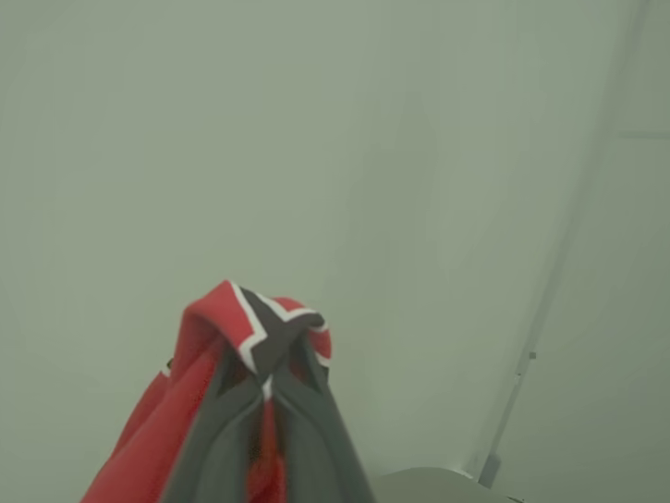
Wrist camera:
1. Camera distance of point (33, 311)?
The range from the camera to point (33, 311) is 373 mm.
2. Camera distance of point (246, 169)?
The range from the camera to point (246, 169) is 439 mm.
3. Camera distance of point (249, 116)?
The range from the camera to point (249, 116) is 429 mm.
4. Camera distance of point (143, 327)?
The range from the camera to point (143, 327) is 432 mm.
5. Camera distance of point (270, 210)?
The range from the camera to point (270, 210) is 464 mm.
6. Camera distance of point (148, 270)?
The range from the camera to point (148, 270) is 414 mm.
